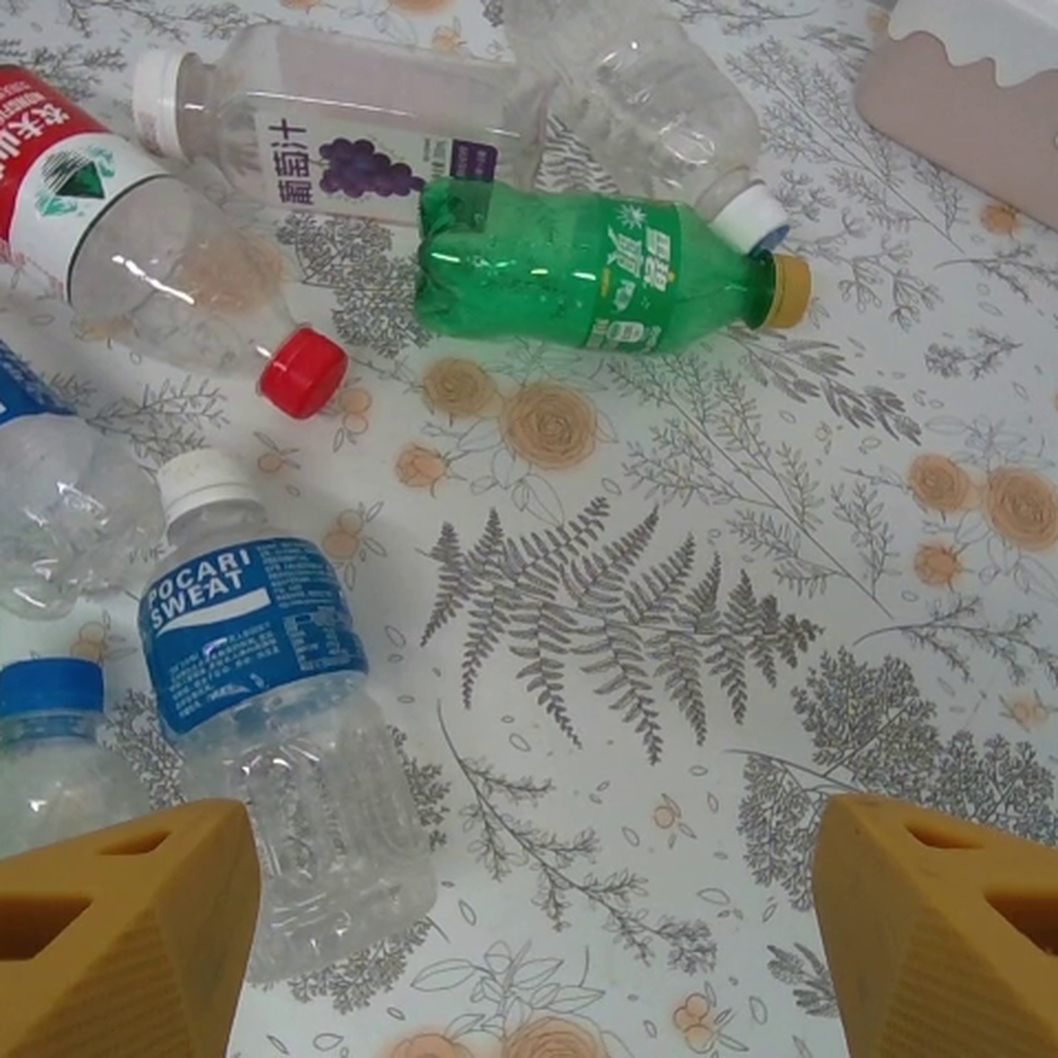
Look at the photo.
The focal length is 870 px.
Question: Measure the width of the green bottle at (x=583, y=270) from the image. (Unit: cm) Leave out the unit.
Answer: 5.7

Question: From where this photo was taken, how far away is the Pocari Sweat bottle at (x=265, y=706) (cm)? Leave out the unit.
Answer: 25.0

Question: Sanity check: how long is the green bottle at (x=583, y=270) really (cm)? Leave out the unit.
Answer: 14.4

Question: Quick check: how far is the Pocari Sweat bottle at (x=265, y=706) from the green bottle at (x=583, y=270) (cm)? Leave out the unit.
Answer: 19.0

